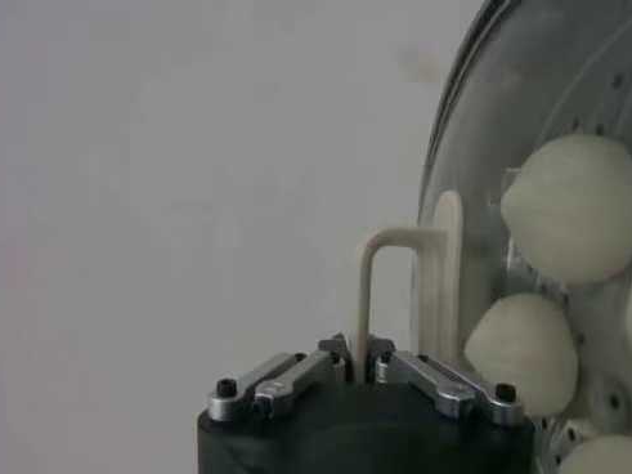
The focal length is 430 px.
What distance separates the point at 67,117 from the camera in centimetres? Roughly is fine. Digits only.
55
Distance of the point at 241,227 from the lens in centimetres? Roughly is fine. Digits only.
52
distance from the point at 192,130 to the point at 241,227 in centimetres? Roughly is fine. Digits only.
15
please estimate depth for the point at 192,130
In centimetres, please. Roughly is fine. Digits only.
56
